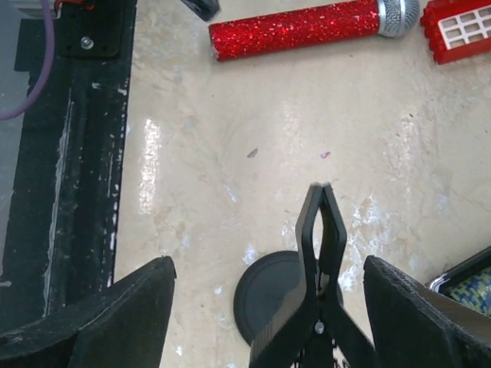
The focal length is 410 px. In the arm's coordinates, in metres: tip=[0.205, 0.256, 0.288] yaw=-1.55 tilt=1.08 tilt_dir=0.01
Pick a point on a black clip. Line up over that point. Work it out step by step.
Black clip: pixel (312, 328)
Going straight down, the gripper lands at: (263, 314)
Offset right in the image ≈ 0.017 m
Offset up in the image ≈ -0.013 m
Image right, in the arm's axes = (cos(yaw), sin(yaw)) = (cos(-1.55), sin(-1.55)) = (0.021, -1.000)
Image up, in the arm's axes = (-sin(yaw), cos(yaw)) = (1.000, 0.021)
Move = offset right × image right + offset up × image up = 0.017 × (0.021, -1.000) + (-0.013) × (1.000, 0.021) = (-0.013, -0.017) m
Goal = tip + move = (0.205, 0.256) + (-0.013, -0.017) = (0.192, 0.239) m
Distance to move = √((-0.013)² + (-0.017)²) = 0.021 m
Lined up before moving (within 0.02 m)? 0.021 ≥ 0.02, so no
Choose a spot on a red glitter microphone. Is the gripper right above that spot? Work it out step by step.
Red glitter microphone: pixel (385, 16)
Going straight down, the gripper lands at: (263, 314)
Offset right in the image ≈ 0.130 m
Offset up in the image ≈ 0.309 m
Image right, in the arm's axes = (cos(yaw), sin(yaw)) = (cos(-1.55), sin(-1.55)) = (0.021, -1.000)
Image up, in the arm's axes = (-sin(yaw), cos(yaw)) = (1.000, 0.021)
Move = offset right × image right + offset up × image up = 0.130 × (0.021, -1.000) + 0.309 × (1.000, 0.021) = (0.312, -0.124) m
Goal = tip + move = (0.205, 0.256) + (0.312, -0.124) = (0.517, 0.132) m
Distance to move = √(0.312² + (-0.124)²) = 0.336 m
Lined up (within 0.02 m)? 0.336 ≥ 0.02, so no
